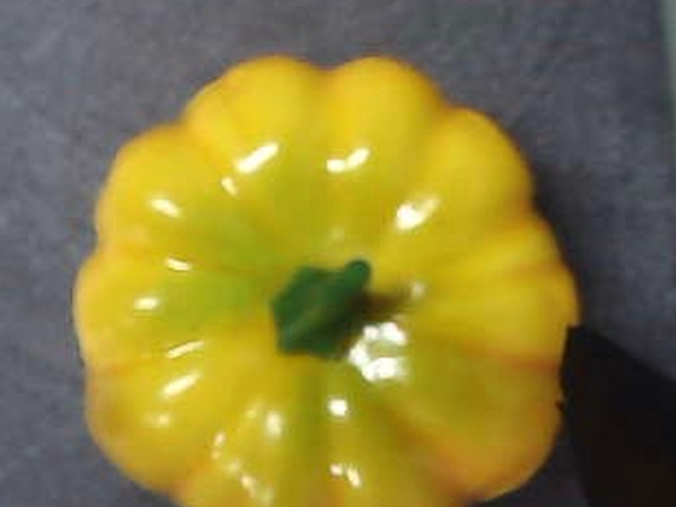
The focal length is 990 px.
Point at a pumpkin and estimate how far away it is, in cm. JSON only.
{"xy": [415, 240], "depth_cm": 14.4}
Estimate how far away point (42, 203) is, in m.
0.194
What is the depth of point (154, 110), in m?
0.196
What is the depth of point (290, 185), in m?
0.146
